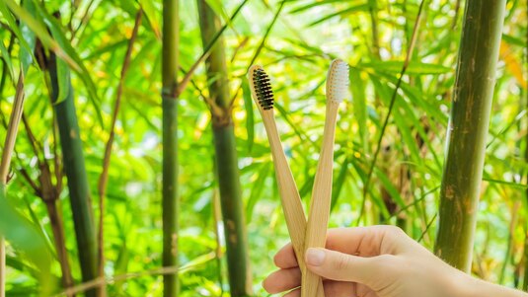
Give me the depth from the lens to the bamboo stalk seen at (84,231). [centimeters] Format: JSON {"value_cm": 138.0}
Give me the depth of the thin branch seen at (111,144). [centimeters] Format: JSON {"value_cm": 138.5}
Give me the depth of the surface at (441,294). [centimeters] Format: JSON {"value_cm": 122.3}
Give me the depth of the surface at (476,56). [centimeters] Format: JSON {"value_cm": 121.4}
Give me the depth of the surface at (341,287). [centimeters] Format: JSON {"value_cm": 137.4}
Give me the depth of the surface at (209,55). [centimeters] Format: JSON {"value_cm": 143.4}
